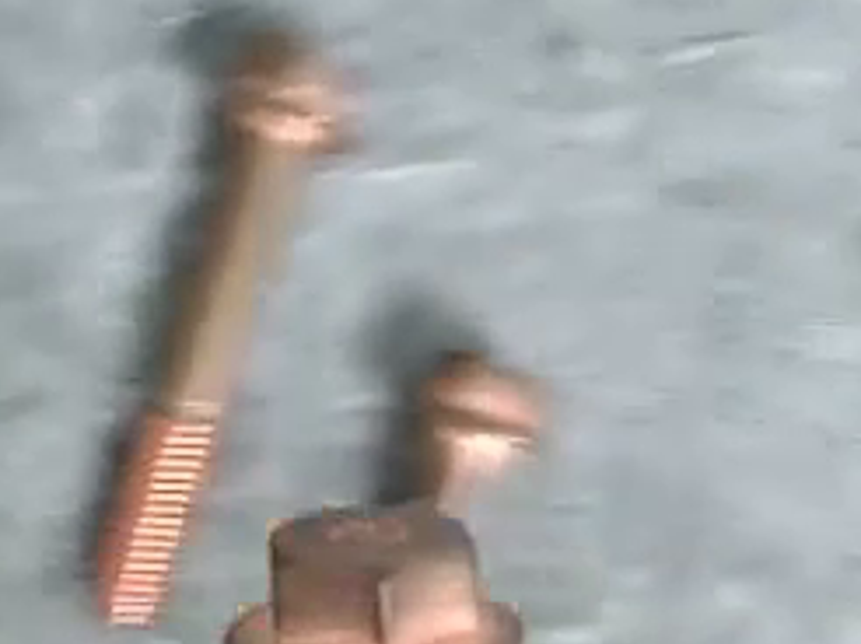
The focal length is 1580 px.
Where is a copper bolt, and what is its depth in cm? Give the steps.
Pixel: (281, 99)
Endpoints: (114, 622), (305, 48)
Span in pixels = √((305 − 114)² + (622 − 48)²) = 605 px
Actual span ≈ 7.7 cm
Distance from the camera = focal length × actual span ÷ span in pixels = 1580 × 7.7 ÷ 605 = 20.1 cm
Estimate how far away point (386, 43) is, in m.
0.211
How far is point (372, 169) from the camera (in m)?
0.212
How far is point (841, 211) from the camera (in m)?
0.227
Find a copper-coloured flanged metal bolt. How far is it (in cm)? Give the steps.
Pixel: (477, 407)
Endpoints: (418, 473), (520, 372)
Span in pixels = √((520 − 418)² + (473 − 372)²) = 144 px
Actual span ≈ 1.9 cm
Distance from the camera = focal length × actual span ÷ span in pixels = 1580 × 1.9 ÷ 144 = 20.8 cm
